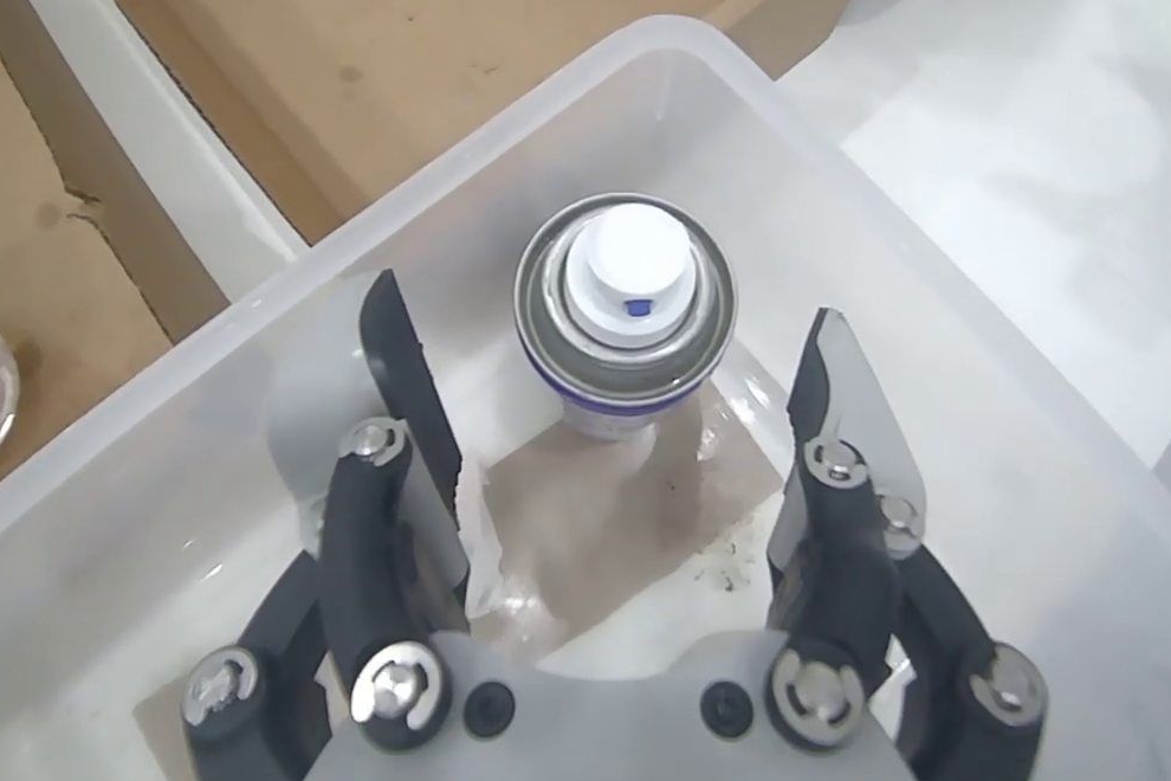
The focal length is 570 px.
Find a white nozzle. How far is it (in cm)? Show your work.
Location: (632, 269)
Edges: (631, 202), (631, 348)
Size in the image = 348 - 202 = 146 px
Physical size: about 2.4 cm
Depth = focal length * physical size / size in the image = 570 * 2.4 / 146 = 9.4 cm
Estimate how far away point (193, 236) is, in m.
0.210
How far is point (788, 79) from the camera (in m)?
0.236
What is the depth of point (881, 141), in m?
0.230
